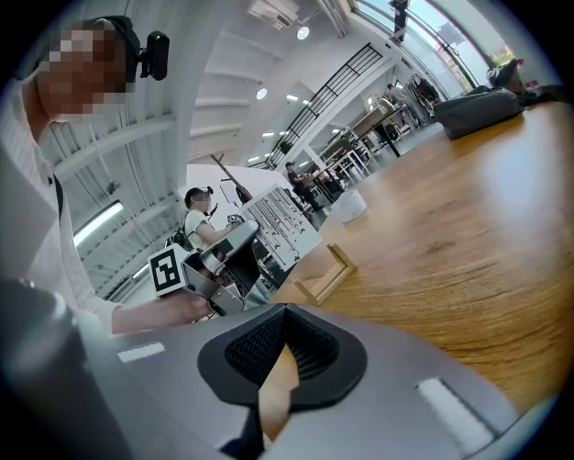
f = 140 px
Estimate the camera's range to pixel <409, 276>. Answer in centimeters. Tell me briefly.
Relative to the camera, pixel <409, 276> sits at a depth of 13.2 cm.

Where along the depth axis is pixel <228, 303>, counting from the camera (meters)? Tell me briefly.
From the viewpoint of this photo, pixel <228, 303> is 0.181 m away.

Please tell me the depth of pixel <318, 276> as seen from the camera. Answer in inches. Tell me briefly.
The estimated depth of pixel <318, 276> from the camera is 11.7 in.

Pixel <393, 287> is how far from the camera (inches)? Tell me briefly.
The camera is separated from pixel <393, 287> by 5.5 in.

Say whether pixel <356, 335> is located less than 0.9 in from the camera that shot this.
no

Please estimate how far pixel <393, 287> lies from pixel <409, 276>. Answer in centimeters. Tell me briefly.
The real-world distance between pixel <393, 287> and pixel <409, 276> is approximately 2.4 cm.

